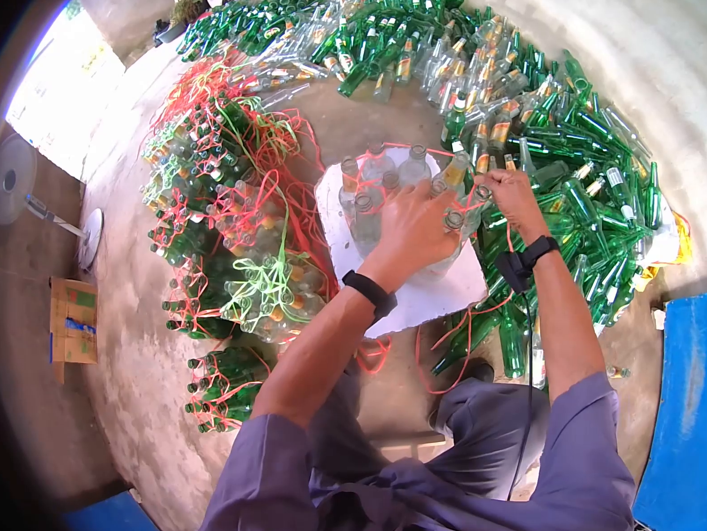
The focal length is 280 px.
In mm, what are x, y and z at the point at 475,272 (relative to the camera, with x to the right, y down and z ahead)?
(281, 17, 597)

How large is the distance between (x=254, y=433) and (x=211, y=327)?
0.589 m

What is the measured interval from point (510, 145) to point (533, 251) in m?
0.736

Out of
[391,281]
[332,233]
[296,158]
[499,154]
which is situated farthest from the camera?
[296,158]

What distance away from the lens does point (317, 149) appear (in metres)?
0.997

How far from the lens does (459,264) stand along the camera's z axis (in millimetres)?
603

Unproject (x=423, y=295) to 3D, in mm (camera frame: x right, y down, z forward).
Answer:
(157, 67, 606)

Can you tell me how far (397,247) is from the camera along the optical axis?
34.1 cm

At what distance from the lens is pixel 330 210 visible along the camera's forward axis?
0.683 metres

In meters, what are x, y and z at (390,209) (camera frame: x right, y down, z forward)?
(0.049, -0.075, 0.369)

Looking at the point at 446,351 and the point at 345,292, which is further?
the point at 446,351

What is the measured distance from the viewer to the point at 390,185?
0.410 metres

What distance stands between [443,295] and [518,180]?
0.320 meters

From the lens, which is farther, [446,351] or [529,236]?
[446,351]

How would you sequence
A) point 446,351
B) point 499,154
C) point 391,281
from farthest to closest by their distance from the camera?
1. point 499,154
2. point 446,351
3. point 391,281

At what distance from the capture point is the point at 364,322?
0.321 metres

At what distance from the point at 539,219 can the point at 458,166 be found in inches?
6.16

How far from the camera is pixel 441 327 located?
77.6 cm

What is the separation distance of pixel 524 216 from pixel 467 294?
0.291 meters

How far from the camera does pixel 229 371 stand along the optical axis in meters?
0.688

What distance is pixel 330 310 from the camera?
324 mm

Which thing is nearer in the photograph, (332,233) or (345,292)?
(345,292)

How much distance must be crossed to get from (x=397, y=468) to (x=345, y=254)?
1.540ft
